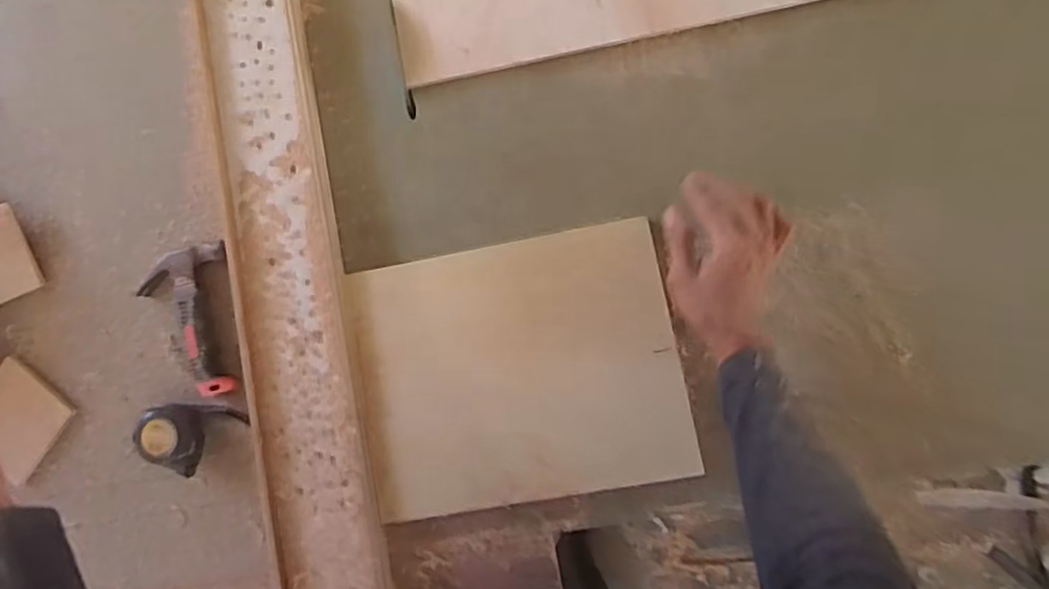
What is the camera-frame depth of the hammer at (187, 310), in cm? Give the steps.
Edges: (190, 245), (203, 396)
Actual size parallel to the image plane ≈ 16.1 cm
Size in the image = √((203 − 190)² + (396 − 245)²) = 152 px
Focal length ≈ 640 px
Distance from the camera = focal length × actual size / size in the image = 640 × 16.1 / 152 = 67.8 cm
